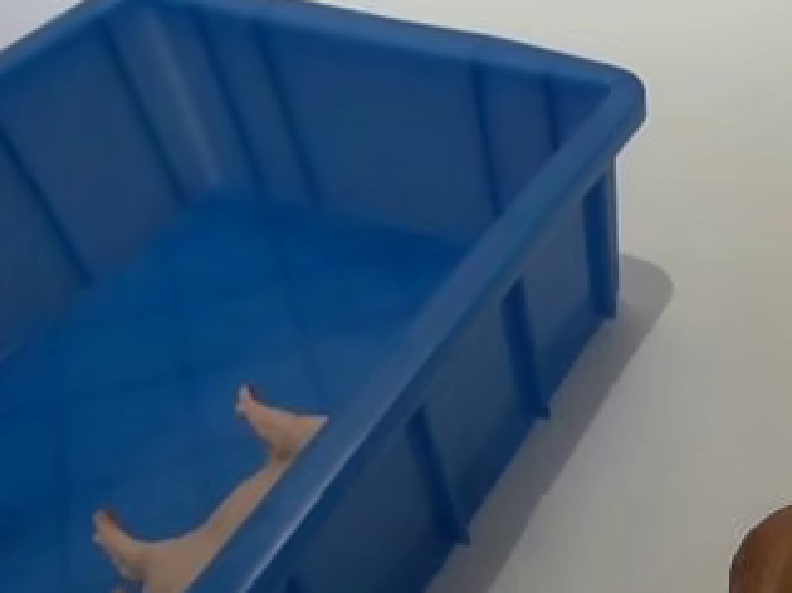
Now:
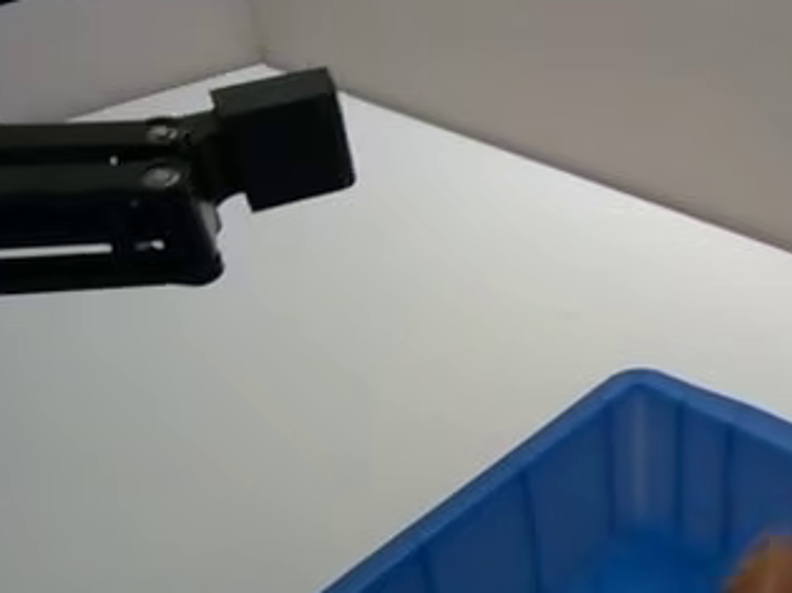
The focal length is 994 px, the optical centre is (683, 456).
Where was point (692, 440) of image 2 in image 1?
[229, 58]
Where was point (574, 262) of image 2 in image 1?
out of view
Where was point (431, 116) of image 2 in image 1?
out of view
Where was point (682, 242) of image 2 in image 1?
out of view
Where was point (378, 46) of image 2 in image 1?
out of view
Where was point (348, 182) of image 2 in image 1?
out of view
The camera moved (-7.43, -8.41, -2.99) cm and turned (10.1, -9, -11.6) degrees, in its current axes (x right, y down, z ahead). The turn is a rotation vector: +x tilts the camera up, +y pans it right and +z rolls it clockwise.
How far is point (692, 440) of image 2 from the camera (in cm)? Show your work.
Match in image 1: (229, 58)
Lens distortion: small
Corrected for the turn = (229, 58) rotated by (-10.1, 9, 11.6) degrees = (487, 205)
Disparity in y = 205 - 440 = -235 px
Pixels from centre = 205 - 456 = -251 px
Depth = (focal length * move down - pixels from centre * move ahead) / disparity = (994 * (-8.41) - (-251) * (-2.99)) / (-235) = (-8359.54 - 750.49) / (-235) = -9110.03 / (-235) = 38.8 cm
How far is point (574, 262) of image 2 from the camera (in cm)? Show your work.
Match in image 1: out of view, so can't triangulate
Estimated depth: about 59.0 cm
